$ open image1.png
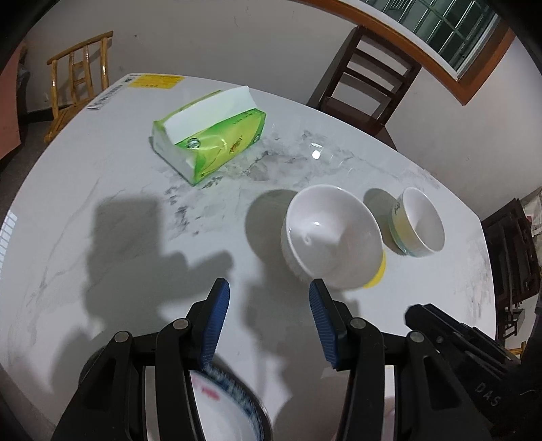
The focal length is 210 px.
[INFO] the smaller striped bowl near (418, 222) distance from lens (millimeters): 314
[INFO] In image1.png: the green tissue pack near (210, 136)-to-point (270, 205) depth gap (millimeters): 48
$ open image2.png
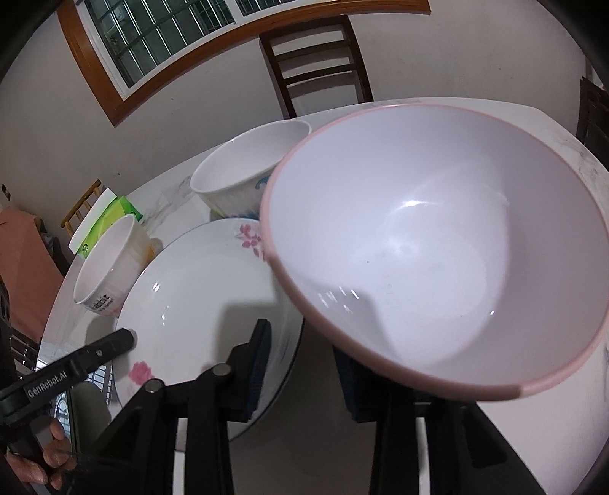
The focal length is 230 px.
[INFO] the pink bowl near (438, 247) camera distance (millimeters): 138
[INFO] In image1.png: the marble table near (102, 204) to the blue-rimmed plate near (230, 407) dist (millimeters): 271
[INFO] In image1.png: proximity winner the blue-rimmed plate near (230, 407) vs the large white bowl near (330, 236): blue-rimmed plate
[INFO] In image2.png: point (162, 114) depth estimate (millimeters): 773
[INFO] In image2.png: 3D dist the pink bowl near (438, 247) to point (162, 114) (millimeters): 1175
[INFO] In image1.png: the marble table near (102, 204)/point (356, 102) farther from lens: point (356, 102)
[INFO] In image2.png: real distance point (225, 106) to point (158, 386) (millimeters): 1056
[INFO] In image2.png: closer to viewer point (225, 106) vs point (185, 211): point (185, 211)
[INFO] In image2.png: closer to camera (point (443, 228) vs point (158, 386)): point (158, 386)
